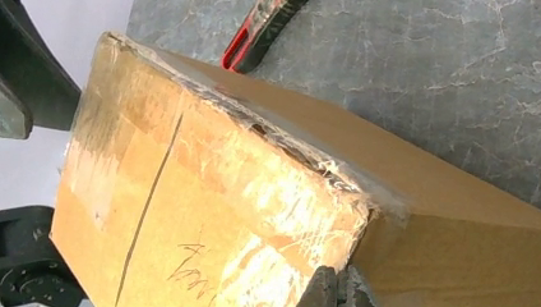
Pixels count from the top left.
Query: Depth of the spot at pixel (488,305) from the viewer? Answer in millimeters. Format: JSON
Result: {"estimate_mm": 199}
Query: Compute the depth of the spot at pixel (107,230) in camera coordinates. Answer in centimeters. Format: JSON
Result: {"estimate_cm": 24.7}
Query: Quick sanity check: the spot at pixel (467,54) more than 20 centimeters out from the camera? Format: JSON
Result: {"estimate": true}
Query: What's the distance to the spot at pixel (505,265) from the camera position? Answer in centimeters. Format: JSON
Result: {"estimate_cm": 19.5}
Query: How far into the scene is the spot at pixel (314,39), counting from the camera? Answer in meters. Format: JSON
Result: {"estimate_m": 0.433}
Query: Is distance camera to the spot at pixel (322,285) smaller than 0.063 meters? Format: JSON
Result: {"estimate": false}
